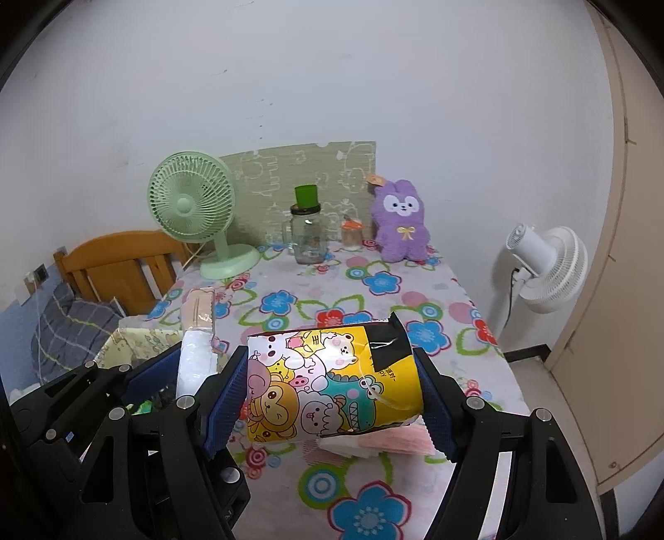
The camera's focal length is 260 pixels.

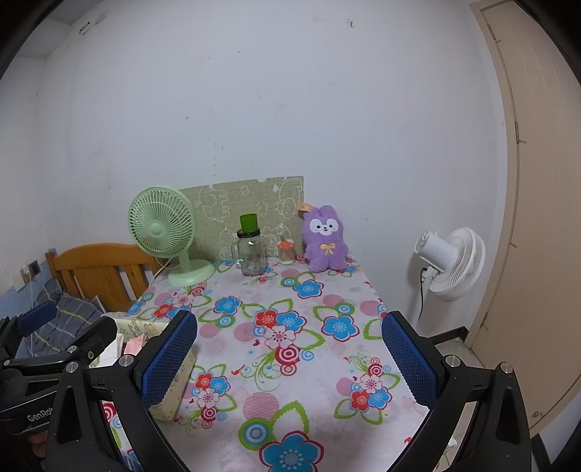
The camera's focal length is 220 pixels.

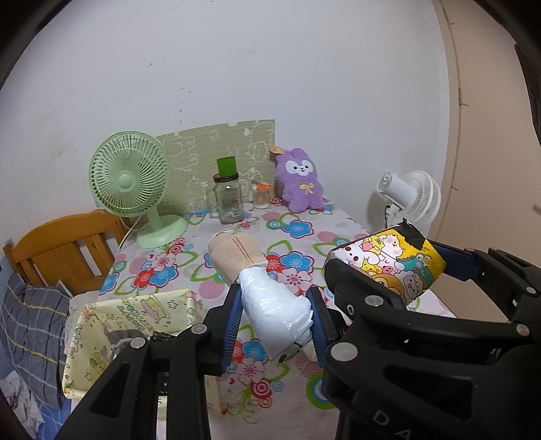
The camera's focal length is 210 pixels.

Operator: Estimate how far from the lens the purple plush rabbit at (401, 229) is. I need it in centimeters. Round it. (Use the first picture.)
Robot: around 58 centimetres
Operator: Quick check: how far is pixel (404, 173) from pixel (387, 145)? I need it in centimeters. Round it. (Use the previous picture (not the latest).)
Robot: around 13 centimetres
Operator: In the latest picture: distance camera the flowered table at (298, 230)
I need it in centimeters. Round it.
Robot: around 55 centimetres
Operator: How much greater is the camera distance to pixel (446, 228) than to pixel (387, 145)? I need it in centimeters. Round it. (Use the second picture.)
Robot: around 12 centimetres
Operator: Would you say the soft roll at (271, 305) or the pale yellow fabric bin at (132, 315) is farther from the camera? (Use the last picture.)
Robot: the pale yellow fabric bin
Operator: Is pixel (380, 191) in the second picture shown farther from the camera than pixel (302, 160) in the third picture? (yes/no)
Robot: yes
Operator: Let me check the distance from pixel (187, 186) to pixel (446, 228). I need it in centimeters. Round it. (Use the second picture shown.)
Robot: around 106 centimetres
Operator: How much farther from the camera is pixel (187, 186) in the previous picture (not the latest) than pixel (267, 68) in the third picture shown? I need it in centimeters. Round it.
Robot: 21 centimetres
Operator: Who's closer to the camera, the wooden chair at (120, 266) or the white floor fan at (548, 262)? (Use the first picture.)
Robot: the white floor fan
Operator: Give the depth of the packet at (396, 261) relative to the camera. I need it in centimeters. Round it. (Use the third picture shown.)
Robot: around 11 centimetres
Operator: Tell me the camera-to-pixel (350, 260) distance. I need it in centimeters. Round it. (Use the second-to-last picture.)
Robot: around 74 centimetres
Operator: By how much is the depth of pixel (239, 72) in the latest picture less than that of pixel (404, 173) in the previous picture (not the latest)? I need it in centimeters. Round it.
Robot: 22 centimetres
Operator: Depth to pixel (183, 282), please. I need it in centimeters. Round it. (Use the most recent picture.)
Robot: around 40 centimetres
